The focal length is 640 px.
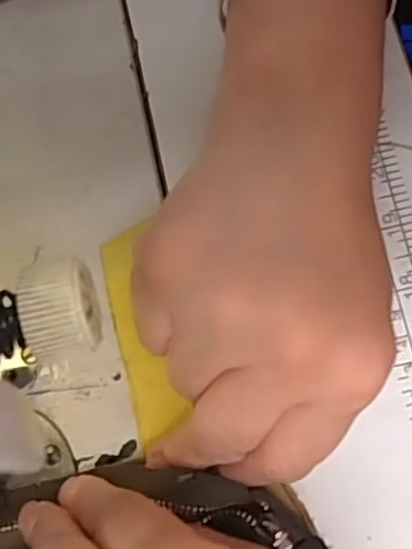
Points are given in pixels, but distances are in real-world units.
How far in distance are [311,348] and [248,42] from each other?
105mm

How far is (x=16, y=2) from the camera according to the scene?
28.4cm

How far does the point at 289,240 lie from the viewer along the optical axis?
175 mm

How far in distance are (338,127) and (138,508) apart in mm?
129

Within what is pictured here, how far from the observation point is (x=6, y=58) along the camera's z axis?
282 mm

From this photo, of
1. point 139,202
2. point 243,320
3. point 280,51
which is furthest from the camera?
point 139,202

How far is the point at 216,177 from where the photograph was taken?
0.625 ft

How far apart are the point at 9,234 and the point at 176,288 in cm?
12.0

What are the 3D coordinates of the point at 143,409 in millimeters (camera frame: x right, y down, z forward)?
(-24, 51, 244)

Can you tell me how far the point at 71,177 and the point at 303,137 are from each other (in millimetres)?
115

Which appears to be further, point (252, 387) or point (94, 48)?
point (94, 48)

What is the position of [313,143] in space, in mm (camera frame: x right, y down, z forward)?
(33, -40, 194)

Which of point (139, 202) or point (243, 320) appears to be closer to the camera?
point (243, 320)

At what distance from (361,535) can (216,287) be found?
0.398 feet

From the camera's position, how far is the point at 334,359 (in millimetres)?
164

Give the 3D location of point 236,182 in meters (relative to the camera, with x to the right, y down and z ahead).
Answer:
(0.009, -0.027, 0.187)

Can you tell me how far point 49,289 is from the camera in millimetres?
122

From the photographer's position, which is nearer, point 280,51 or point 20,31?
point 280,51

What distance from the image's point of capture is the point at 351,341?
6.51 inches

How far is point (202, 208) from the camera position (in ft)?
0.595

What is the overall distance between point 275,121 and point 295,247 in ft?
0.151

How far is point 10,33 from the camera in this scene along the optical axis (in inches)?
11.13

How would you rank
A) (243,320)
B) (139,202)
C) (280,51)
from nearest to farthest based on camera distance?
(243,320), (280,51), (139,202)
